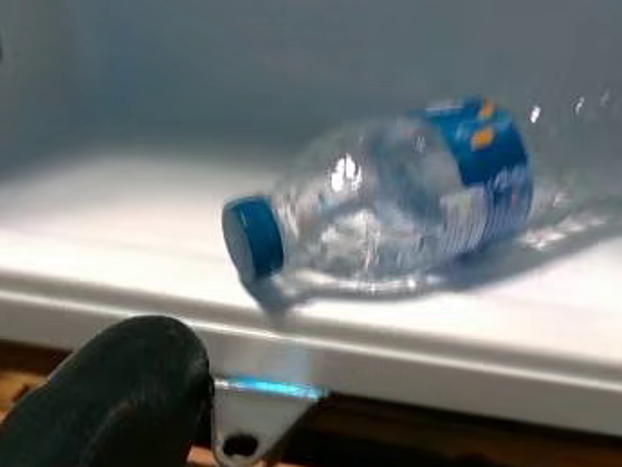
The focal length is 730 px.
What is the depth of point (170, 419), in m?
0.087
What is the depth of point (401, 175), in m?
0.263
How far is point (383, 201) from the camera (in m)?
0.264
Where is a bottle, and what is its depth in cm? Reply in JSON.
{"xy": [393, 202], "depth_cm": 26.4}
